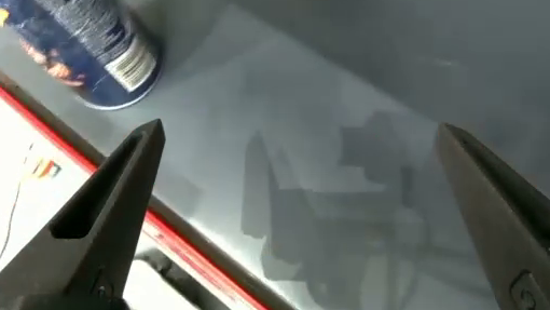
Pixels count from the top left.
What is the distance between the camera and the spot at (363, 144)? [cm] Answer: 23.8 cm
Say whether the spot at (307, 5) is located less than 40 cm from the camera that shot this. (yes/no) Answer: yes
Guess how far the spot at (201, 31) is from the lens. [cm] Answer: 27.0 cm
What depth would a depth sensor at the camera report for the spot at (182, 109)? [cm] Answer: 25.3 cm
